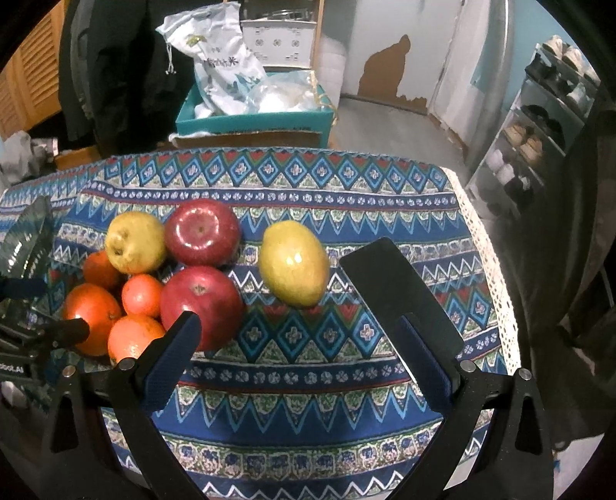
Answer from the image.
The depth at the point at (355, 271) is 241 millimetres.
The point at (355, 271) and the point at (389, 275) are 38 millimetres apart.
From where the picture was taken, the point at (264, 90) is about 452 millimetres away.
From the lens, the point at (249, 357) is about 193 millimetres away.
The point at (183, 114) lies at roughly 437 millimetres from the camera.
